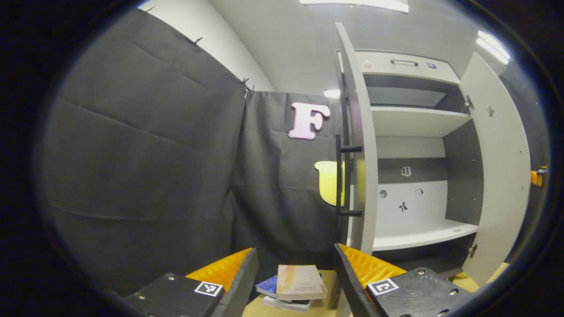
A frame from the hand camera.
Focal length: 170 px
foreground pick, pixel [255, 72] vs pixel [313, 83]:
pixel [255, 72]
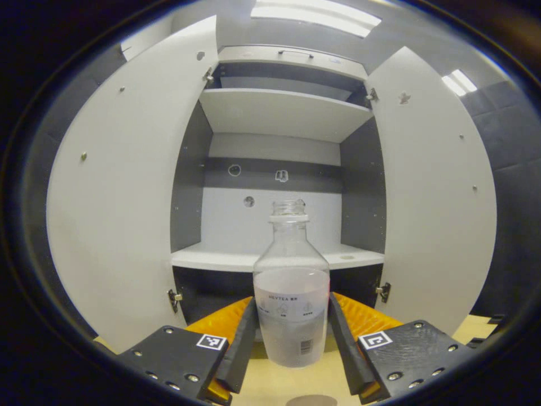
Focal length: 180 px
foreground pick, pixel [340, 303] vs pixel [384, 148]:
pixel [340, 303]
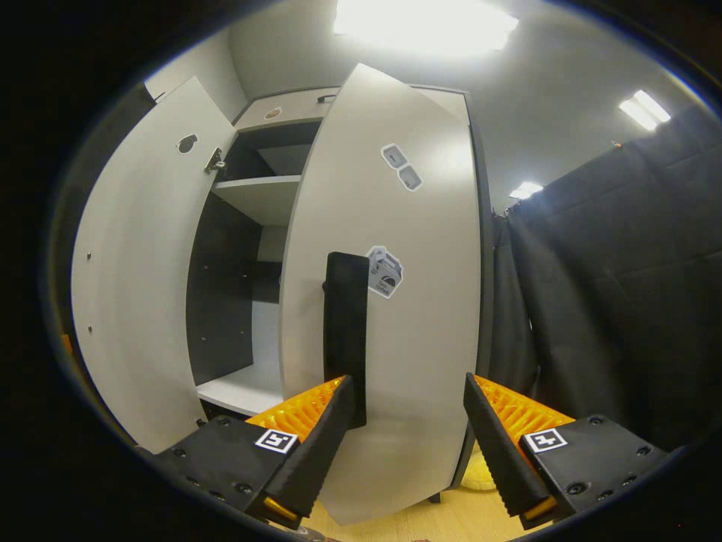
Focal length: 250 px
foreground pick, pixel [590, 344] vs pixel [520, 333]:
pixel [590, 344]
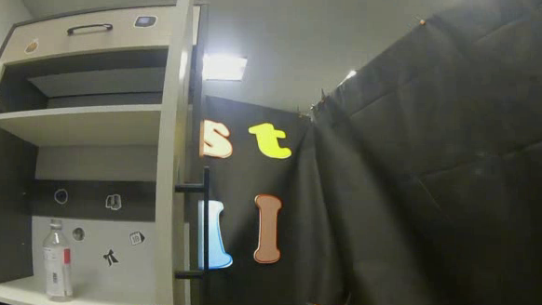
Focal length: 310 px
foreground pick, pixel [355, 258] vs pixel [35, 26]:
pixel [35, 26]
